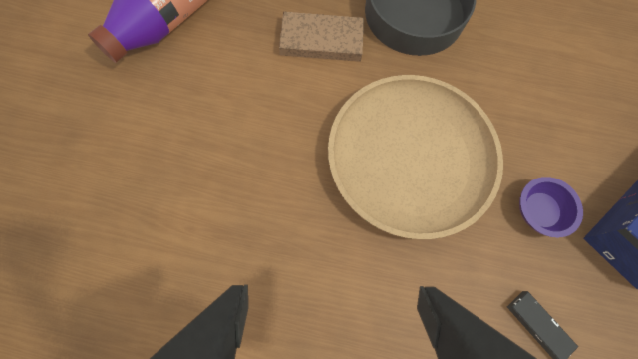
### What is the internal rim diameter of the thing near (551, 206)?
42 millimeters.

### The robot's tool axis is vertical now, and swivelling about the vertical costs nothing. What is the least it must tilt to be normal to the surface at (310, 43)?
1°.

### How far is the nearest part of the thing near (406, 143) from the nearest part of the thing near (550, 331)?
67 millimeters.

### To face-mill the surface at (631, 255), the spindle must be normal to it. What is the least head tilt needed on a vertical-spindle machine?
90°.

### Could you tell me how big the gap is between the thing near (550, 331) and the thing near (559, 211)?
47 millimeters.

